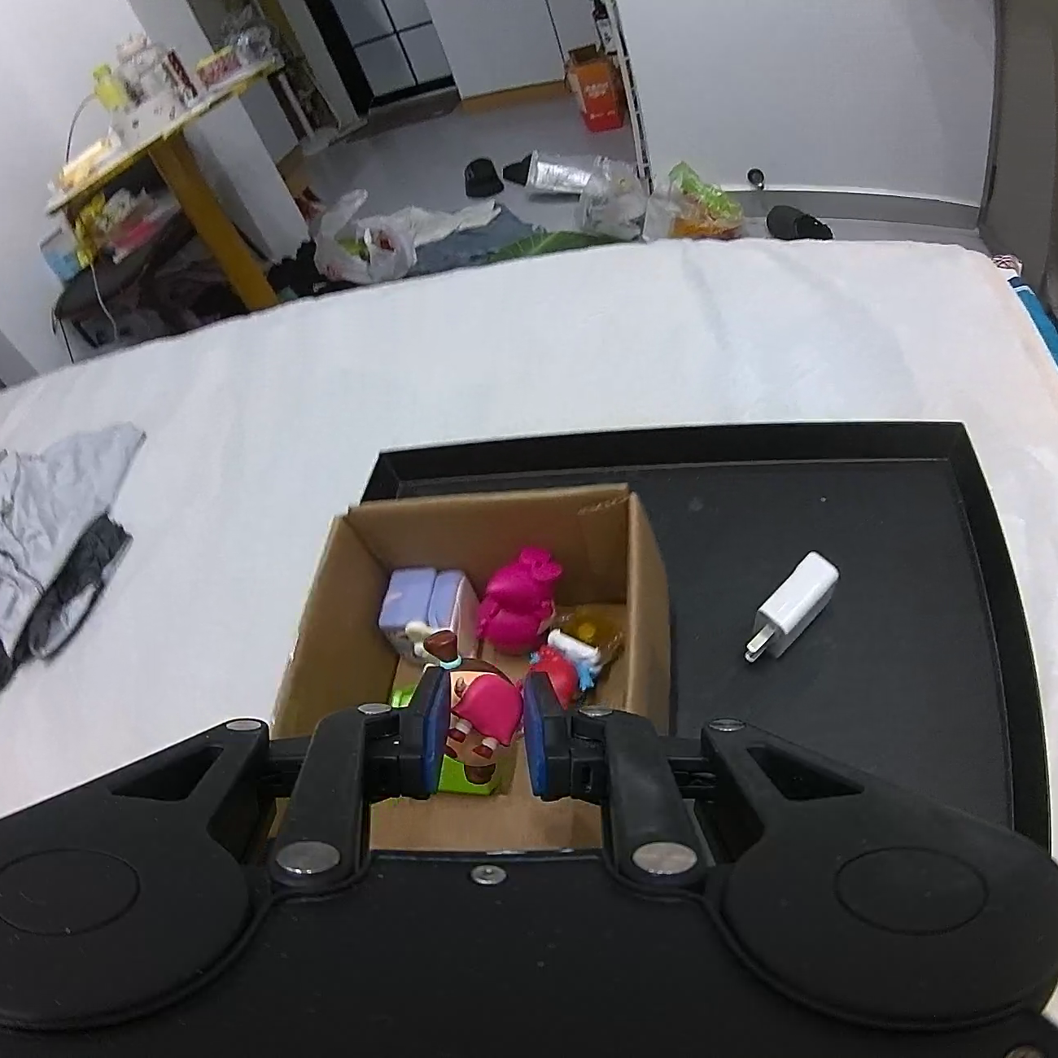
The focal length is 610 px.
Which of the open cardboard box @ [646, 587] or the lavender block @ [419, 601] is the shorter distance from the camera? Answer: open cardboard box
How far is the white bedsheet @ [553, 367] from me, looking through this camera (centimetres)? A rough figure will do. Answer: 46
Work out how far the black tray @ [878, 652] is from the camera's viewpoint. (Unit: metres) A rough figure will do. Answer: 0.27
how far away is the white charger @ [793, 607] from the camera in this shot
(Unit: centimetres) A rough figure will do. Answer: 27
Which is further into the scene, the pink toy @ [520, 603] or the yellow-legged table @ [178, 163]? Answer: yellow-legged table
